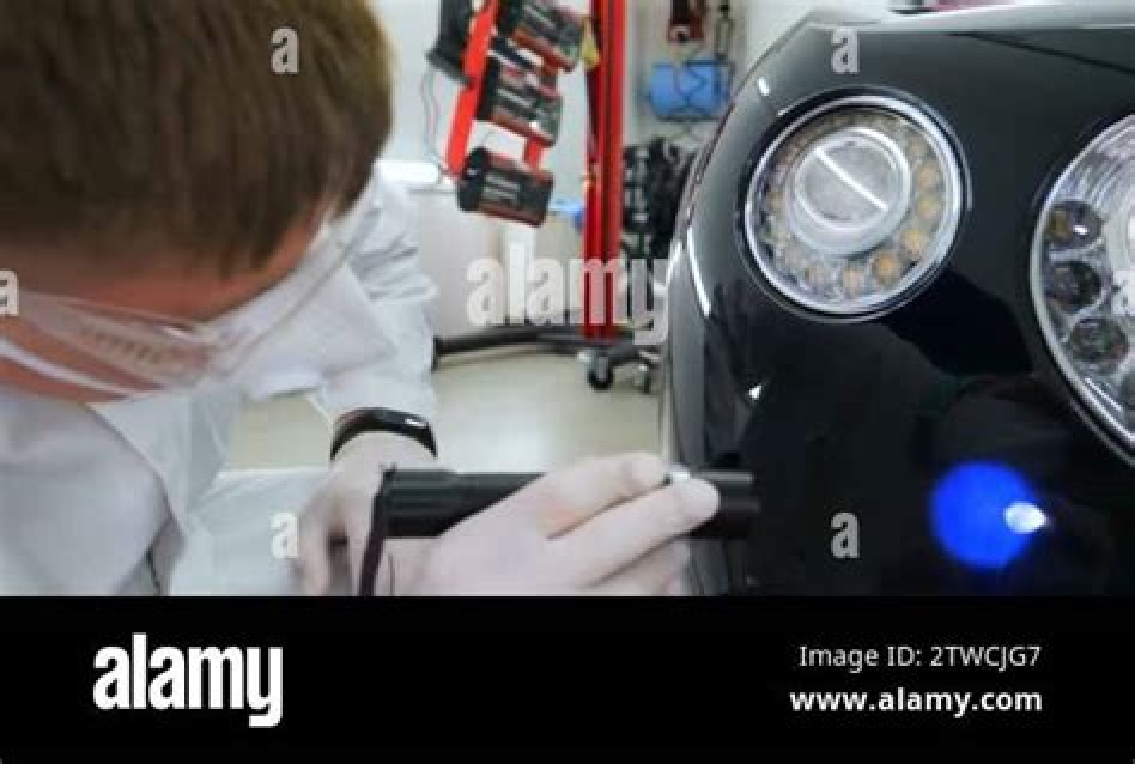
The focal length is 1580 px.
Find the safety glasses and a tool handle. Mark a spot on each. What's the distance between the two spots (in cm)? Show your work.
Safety glasses: pixel (178, 336), depth ≈ 71.9 cm
Tool handle: pixel (477, 494), depth ≈ 69.4 cm
Gap in the image plane ≈ 15.5 cm
Depth gap = 71.9 - 69.4 = 2.5 cm
Straight-line distance = √(gap in the image plane² + depth gap²) = √(15.5² + 2.5²) = 15.7 cm
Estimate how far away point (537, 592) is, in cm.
69.4
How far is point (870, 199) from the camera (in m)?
0.702
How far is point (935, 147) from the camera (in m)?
0.692
